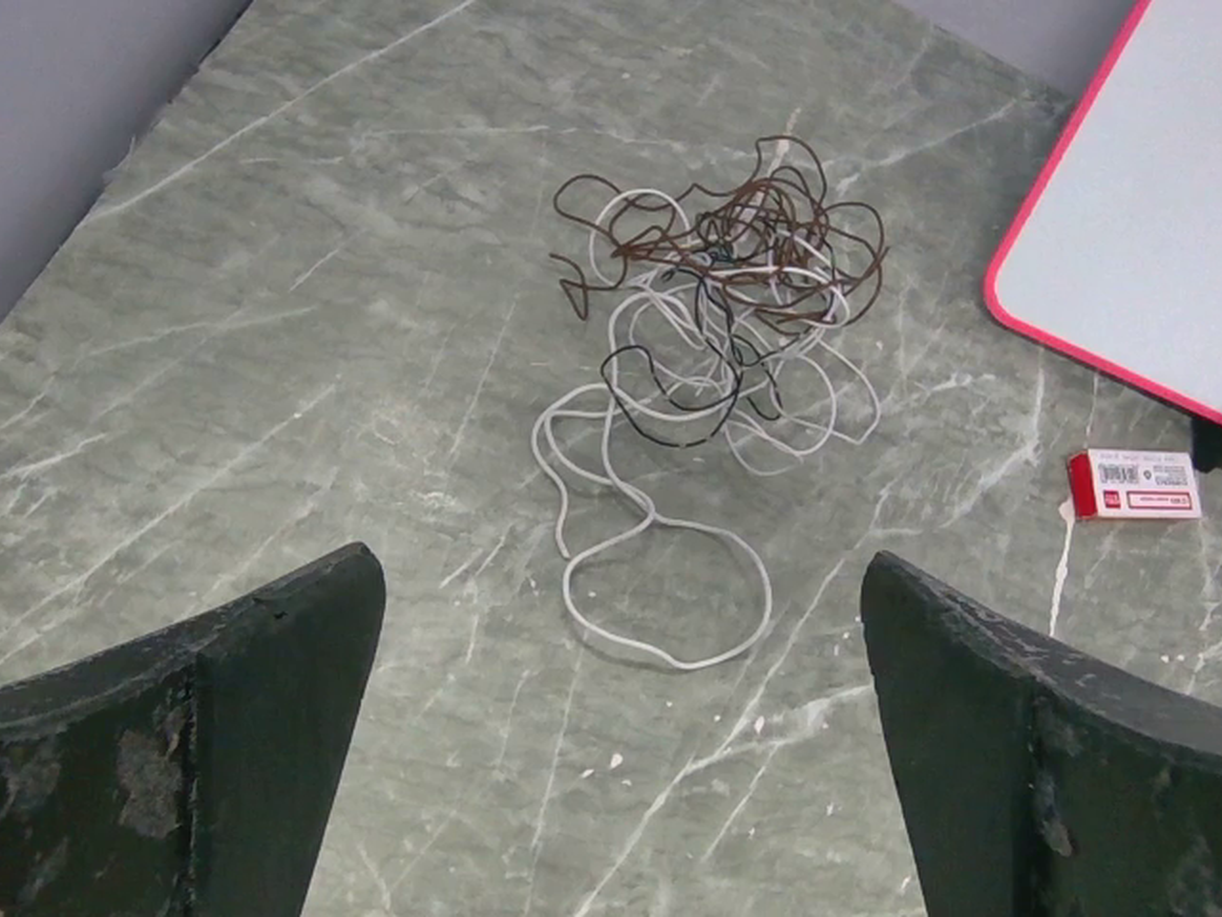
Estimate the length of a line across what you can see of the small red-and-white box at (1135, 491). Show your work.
Physical span ≈ 3.6 cm
Edges: (1135, 451), (1135, 516)
Span in the image = 516 - 451 = 65 px
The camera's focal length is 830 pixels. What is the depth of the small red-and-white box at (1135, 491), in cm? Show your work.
Distance = focal length · physical span / span in the image = 830 · 3.6 / 65 = 46.0 cm
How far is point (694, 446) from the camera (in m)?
0.40
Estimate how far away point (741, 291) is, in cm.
43.7
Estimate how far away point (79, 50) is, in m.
0.35
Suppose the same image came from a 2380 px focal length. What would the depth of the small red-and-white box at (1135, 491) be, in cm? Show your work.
Distance = focal length · physical span / span in the image = 2380 · 3.6 / 65 = 131.8 cm
